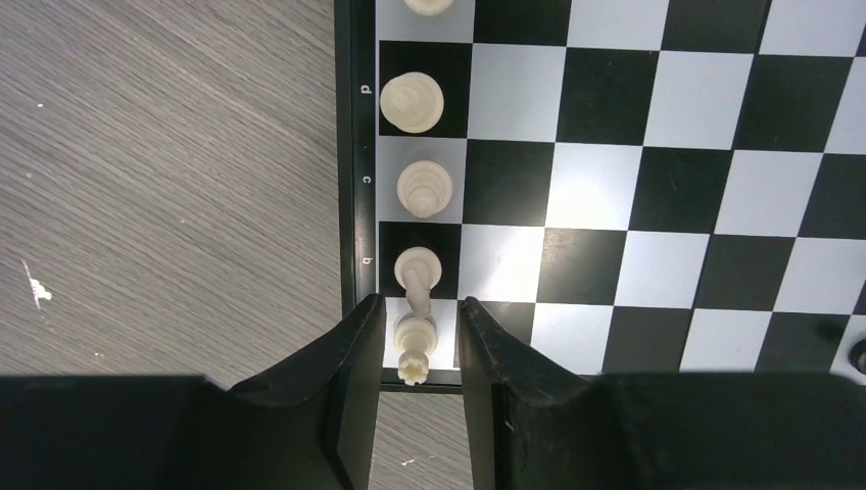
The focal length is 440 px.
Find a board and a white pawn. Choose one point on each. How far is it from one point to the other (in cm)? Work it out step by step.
Board: at (644, 140), depth ≈ 15.7 cm
White pawn: at (425, 188), depth ≈ 15.6 cm
Offset across the image ≈ 8.0 cm
Depth offset = 15.7 − 15.6 = 0.1 cm
Straight-line distance = √(offset across the image² + depth offset²) = √(8.0² + 0.1²) = 8.0 cm
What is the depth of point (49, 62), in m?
0.168
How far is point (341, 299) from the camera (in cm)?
19.7
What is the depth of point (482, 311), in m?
0.123
